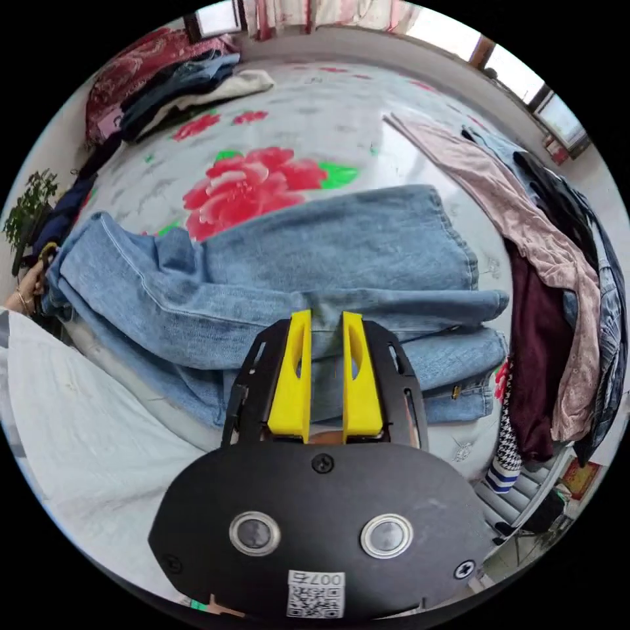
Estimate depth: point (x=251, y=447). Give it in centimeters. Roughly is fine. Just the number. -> 5
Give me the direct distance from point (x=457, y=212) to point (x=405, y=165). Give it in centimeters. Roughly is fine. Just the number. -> 12
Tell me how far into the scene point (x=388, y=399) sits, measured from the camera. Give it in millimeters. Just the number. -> 65
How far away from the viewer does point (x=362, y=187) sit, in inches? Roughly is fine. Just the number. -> 8
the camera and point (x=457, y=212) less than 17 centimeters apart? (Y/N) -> N
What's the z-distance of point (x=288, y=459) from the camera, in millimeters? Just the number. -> 45
